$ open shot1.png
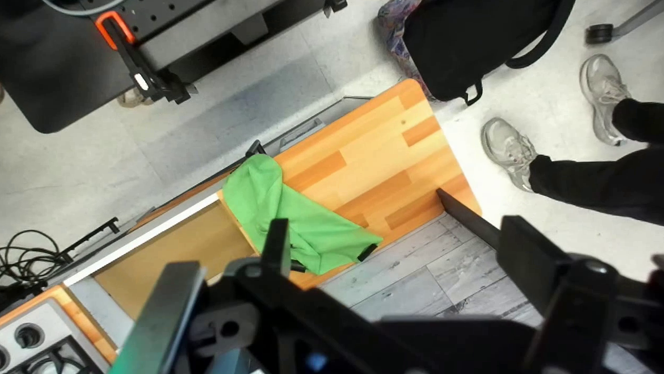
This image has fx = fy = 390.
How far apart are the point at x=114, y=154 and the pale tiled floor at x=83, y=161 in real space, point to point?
0.095 m
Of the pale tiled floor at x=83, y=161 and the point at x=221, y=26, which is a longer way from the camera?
The pale tiled floor at x=83, y=161
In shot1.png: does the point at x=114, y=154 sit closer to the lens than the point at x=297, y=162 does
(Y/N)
N
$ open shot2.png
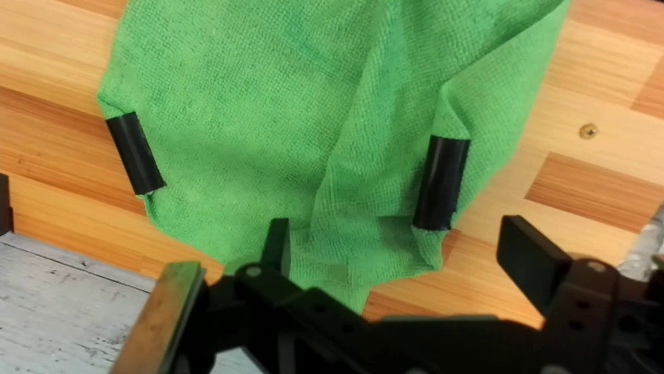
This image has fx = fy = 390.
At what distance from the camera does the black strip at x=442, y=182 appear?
0.193 m
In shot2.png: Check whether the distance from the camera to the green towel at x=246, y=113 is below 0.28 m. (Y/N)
Y
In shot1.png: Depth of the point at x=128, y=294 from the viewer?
0.796 m
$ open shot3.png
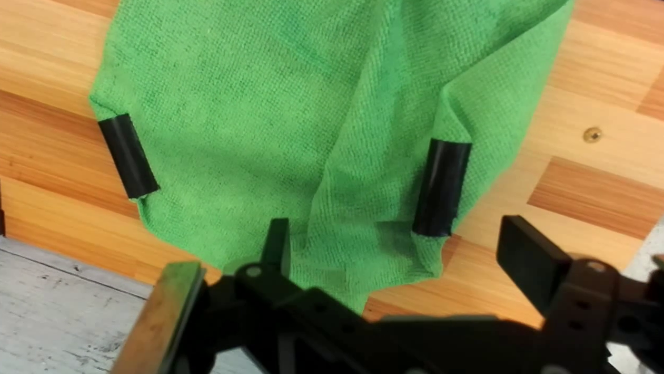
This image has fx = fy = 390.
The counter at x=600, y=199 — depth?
0.202 m
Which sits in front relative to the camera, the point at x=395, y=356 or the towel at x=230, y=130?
The point at x=395, y=356
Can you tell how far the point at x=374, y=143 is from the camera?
0.197 m
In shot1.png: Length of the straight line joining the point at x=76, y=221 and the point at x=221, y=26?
1.078 m
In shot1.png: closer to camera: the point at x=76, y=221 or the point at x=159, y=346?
The point at x=159, y=346
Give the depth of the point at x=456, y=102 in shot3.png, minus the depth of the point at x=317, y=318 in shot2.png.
0.096 m
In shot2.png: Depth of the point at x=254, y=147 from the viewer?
0.225 m
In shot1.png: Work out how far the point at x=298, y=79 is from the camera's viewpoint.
1.199 m
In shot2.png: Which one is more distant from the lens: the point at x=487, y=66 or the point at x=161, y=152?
The point at x=161, y=152
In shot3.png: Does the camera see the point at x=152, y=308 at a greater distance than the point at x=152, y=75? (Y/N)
N
